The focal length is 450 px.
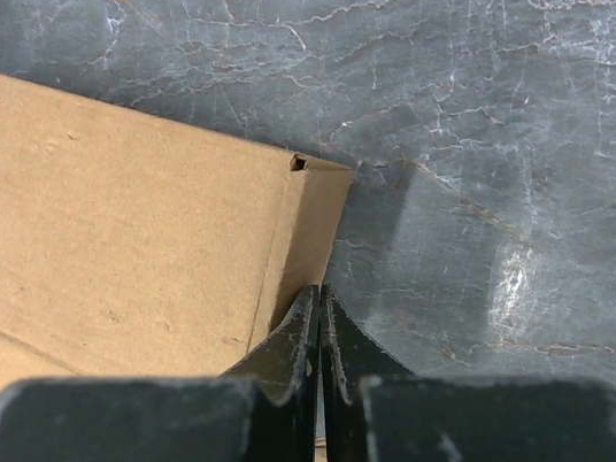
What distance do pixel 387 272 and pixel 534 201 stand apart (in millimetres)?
57

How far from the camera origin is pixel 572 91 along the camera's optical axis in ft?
0.47

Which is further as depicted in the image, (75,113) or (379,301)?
(379,301)

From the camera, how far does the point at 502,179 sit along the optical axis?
6.04 inches

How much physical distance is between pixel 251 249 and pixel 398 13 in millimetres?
102

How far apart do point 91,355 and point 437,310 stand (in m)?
0.12

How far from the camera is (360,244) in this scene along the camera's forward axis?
6.77 inches

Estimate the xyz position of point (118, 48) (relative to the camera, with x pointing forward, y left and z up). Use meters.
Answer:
(0.200, 0.083, 0.080)

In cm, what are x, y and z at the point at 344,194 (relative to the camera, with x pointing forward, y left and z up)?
(16.3, -1.3, 1.3)

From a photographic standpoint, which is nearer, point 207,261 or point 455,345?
point 207,261

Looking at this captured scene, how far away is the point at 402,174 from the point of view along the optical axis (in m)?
0.17

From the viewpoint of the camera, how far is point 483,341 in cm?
16.0

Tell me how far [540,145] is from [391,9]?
0.233 ft

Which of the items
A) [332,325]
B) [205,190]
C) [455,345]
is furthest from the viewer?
[455,345]

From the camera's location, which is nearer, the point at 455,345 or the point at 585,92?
the point at 585,92

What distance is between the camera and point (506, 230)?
0.15 m

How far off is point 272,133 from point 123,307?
0.09 m

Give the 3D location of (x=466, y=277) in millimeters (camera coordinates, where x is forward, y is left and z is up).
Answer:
(160, -57, -17)

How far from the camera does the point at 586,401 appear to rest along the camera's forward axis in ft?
0.10

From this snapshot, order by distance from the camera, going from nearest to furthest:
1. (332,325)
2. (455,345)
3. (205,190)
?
(332,325)
(205,190)
(455,345)

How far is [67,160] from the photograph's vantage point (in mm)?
145

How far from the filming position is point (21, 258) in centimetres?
15.7

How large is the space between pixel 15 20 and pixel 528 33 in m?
0.23
